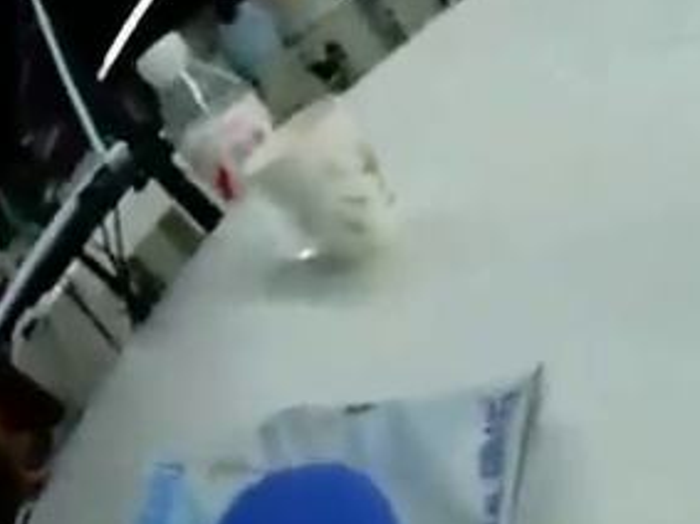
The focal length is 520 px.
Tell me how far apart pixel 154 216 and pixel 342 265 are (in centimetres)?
175.0

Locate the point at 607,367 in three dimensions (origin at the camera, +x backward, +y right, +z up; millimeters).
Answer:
(-153, 83, -33)

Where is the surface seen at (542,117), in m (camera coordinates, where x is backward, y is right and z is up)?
(-0.314, 0.118, 0.097)

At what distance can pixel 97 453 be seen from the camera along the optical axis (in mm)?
399

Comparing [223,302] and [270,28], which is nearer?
[223,302]

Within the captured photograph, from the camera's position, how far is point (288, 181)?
0.273m

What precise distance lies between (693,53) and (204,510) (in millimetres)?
393

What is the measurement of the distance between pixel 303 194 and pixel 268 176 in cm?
2.1

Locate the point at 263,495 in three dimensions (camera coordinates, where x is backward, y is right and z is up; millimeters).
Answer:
(-197, -39, -92)

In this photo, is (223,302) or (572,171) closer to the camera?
(572,171)

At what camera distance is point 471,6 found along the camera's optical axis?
0.750 metres

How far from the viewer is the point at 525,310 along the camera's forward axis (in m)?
0.196

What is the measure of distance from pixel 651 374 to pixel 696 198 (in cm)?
9.0

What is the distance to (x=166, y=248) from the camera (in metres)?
1.917

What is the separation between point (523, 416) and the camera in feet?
0.495

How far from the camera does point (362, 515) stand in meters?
0.163

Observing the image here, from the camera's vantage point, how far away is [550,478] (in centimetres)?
13.8

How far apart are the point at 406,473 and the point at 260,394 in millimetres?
132

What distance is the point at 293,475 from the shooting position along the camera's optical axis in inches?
7.59

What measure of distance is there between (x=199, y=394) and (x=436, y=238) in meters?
0.183

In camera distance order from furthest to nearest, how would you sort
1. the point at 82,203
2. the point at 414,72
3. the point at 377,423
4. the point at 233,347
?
the point at 414,72, the point at 82,203, the point at 233,347, the point at 377,423

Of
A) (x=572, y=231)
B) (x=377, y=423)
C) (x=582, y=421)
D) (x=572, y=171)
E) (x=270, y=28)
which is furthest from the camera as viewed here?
(x=270, y=28)

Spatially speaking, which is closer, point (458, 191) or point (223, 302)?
point (458, 191)
